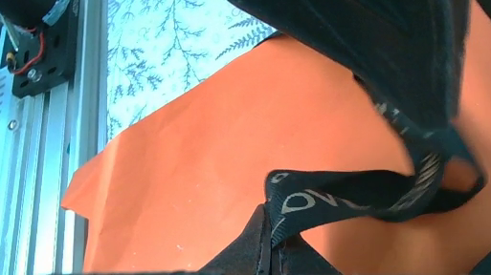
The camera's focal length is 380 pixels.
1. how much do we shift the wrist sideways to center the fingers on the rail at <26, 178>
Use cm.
Roughly 21.9 cm to the left for the rail at <26, 178>.
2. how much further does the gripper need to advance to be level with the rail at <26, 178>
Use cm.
Approximately 12.0 cm.
